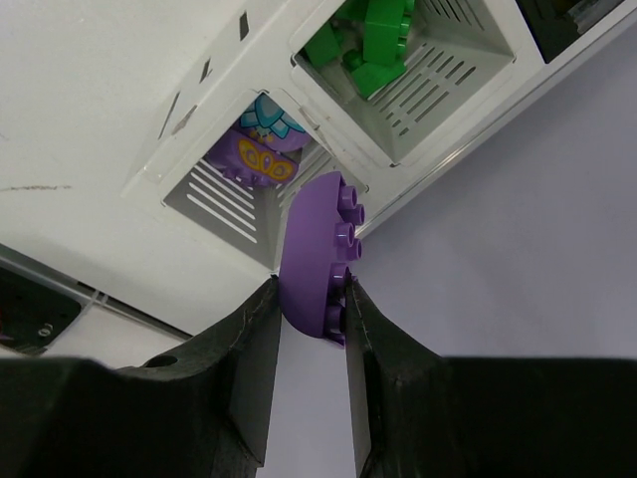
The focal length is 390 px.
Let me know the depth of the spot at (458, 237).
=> roughly 13.9 inches
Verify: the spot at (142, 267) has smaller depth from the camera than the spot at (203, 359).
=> no
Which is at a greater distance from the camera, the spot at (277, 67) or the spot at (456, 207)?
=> the spot at (456, 207)
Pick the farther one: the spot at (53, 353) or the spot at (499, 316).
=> the spot at (53, 353)
